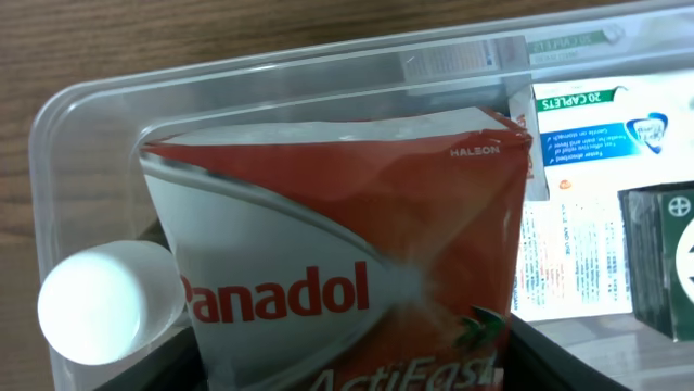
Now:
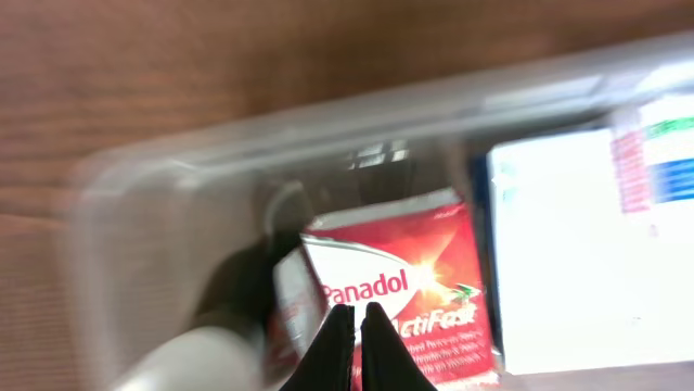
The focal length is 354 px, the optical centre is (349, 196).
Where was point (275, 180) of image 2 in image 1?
hidden
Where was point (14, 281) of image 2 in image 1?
out of view
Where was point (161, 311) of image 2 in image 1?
hidden
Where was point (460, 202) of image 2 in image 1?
moved
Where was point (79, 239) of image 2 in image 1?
[36, 252]
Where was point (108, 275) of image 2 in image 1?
hidden
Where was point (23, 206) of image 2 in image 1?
out of view
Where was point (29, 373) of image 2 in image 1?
out of view
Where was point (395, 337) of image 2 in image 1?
on the gripper
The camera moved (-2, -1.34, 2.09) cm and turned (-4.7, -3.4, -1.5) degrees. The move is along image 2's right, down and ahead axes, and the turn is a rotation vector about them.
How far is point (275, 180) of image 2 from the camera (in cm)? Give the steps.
Same point in image 1: hidden, so can't triangulate
Depth ~ 18.6 cm
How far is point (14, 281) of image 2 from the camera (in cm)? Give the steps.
Same point in image 1: out of view, so can't triangulate
Depth ~ 20.0 cm
